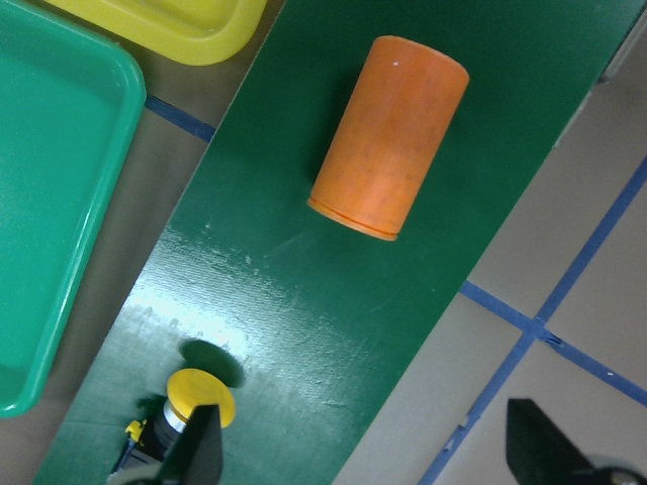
To get the orange cylinder over to the yellow button, would it have to go right or left in the image? left
Direction in the image for moving the yellow button to the orange cylinder? Answer up or down. up
With fingers that open to 1 inch, is the orange cylinder narrow enough for the gripper to close around it? nope
